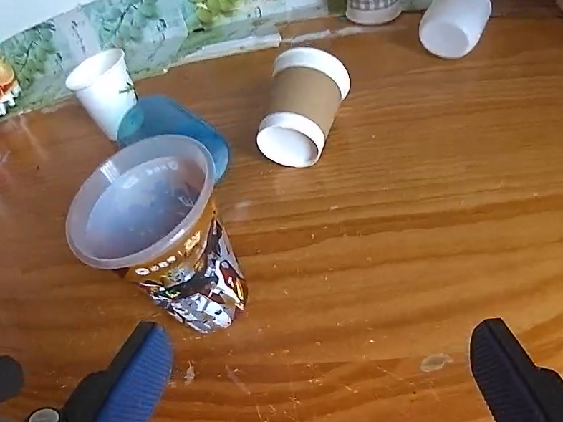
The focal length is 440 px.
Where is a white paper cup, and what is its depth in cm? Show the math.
Pixel: (309, 79)
Edges: (290, 166), (318, 50)
Apparent size = sqrt((318 - 290)^2 + (166 - 50)^2) = 119 px
Actual size: about 10.1 cm
Depth = focal length * actual size / apparent size = 440 * 10.1 / 119 = 37.3 cm
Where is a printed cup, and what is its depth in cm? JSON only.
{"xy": [142, 218], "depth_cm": 25.5}
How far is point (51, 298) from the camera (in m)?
0.325
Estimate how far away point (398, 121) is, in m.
0.384
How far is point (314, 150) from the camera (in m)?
0.350
